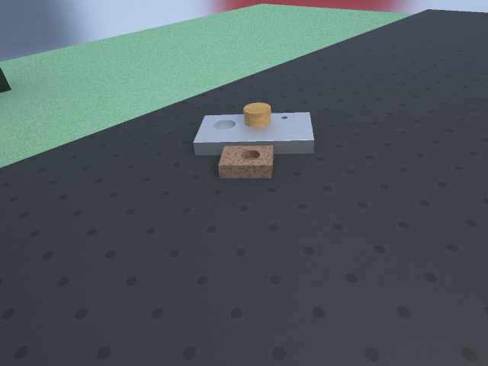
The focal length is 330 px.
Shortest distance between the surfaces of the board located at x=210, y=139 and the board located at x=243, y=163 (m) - 0.008 m
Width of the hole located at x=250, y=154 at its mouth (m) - 0.023 m
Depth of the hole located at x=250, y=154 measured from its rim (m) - 0.010 m
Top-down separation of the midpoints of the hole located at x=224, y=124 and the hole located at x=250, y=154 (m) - 0.091 m
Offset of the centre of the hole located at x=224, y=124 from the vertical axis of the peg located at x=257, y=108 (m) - 0.047 m
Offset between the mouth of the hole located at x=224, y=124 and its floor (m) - 0.005 m
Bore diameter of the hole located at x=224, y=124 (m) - 0.031 m
